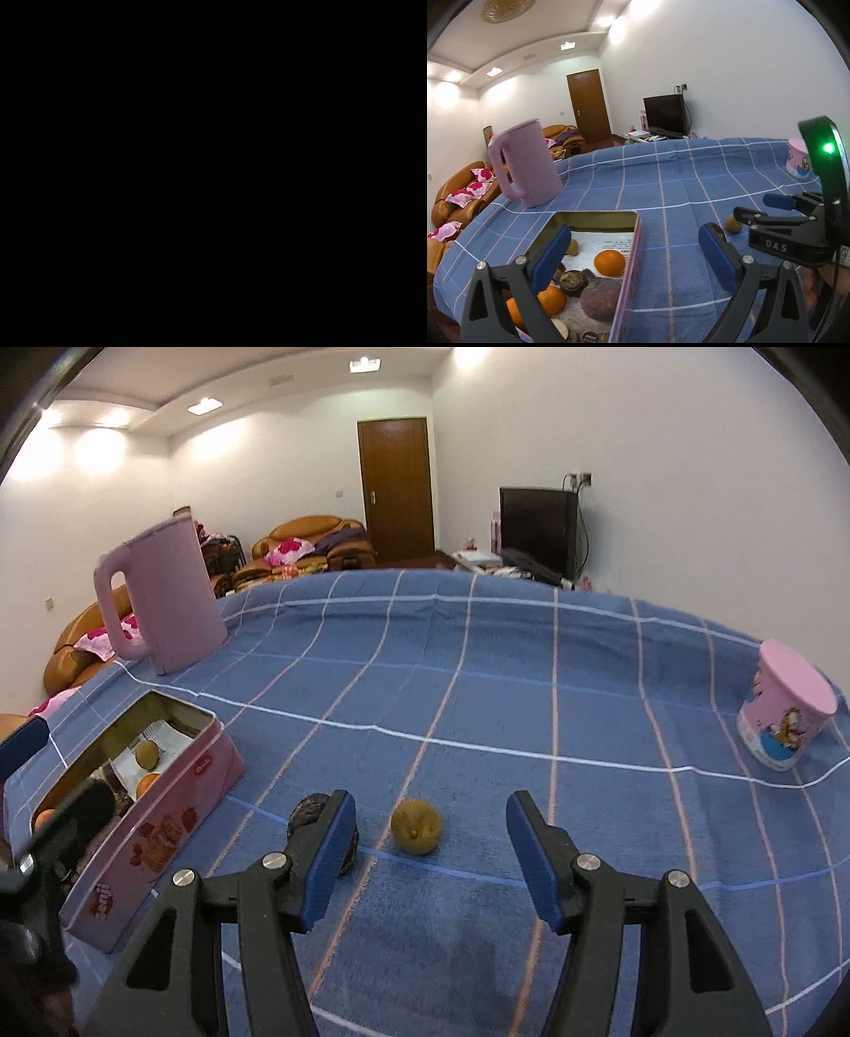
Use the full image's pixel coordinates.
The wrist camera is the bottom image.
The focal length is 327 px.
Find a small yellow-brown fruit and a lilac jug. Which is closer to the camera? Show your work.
Small yellow-brown fruit: pixel (417, 824), depth ≈ 15.3 cm
Lilac jug: pixel (158, 598), depth ≈ 30.8 cm
Compare the depths: 15.3 < 30.8
Answer: small yellow-brown fruit
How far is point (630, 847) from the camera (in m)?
0.14
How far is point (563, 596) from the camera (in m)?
0.30
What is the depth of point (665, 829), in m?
0.15
